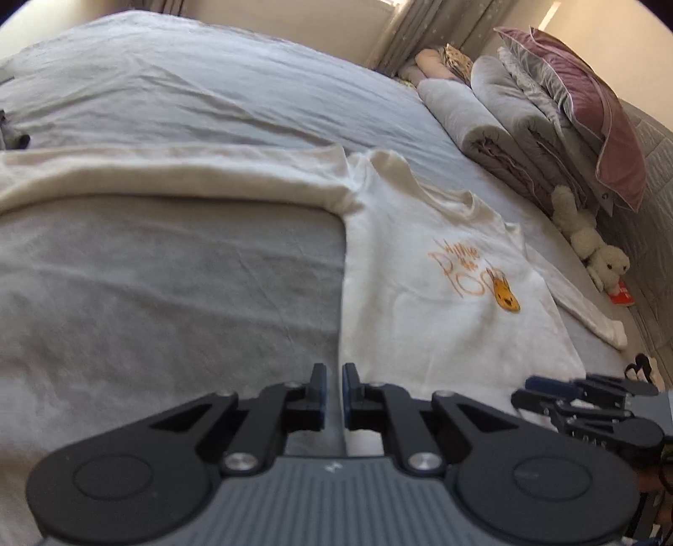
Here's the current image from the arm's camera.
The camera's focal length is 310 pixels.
Query: From where this photo was taken, how far away is the surface at <274, 64>? Use cm. A rough figure will do.
Result: approximately 65cm
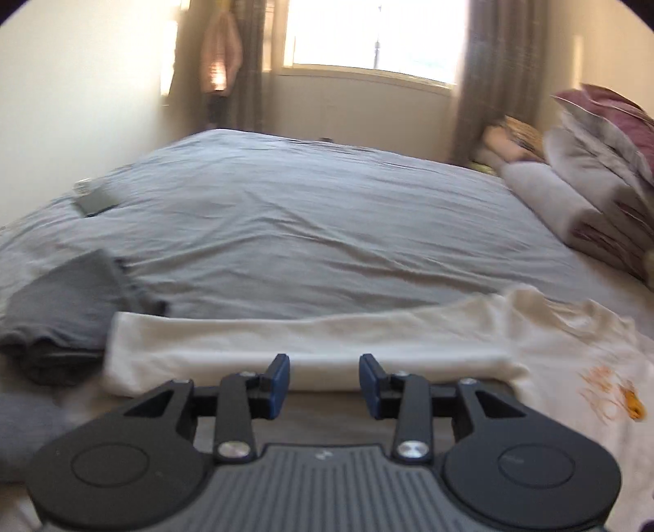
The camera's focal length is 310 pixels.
Query: From where this photo was taken, how far away is the surface at <121, 347>? Use cm. A rough figure will do.
Result: approximately 22cm
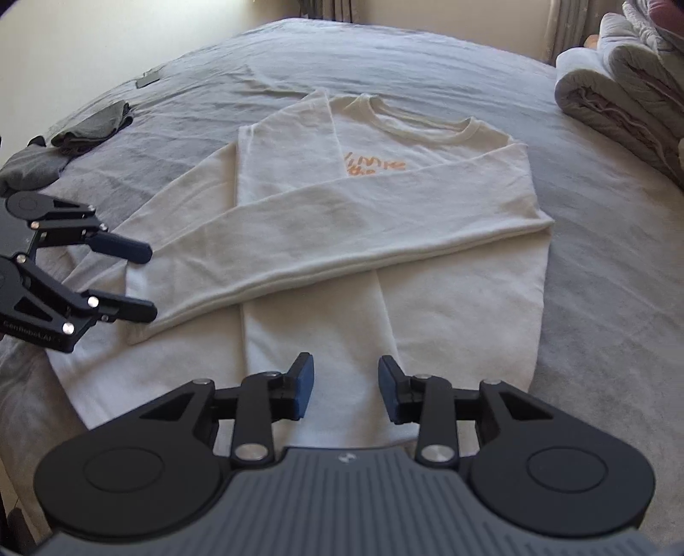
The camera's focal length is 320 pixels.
Query: From where this photo was taken, how far away is the surface at <109, 374>? Use cm. A rough figure will do.
Result: approximately 16cm
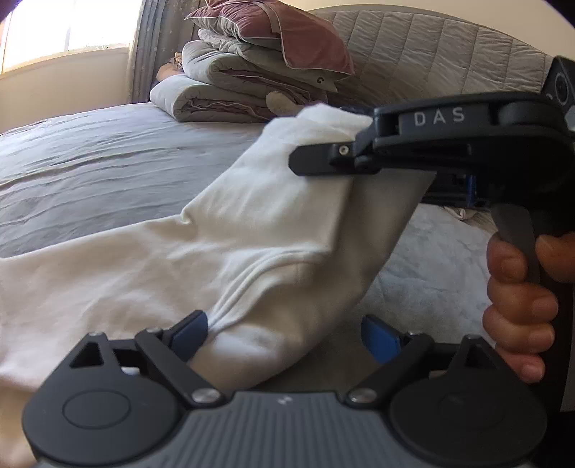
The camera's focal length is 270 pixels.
Query: From where this photo was taken, how far away is the surface at <451, 289>? Use cm. A rough figure will do.
Result: approximately 25cm
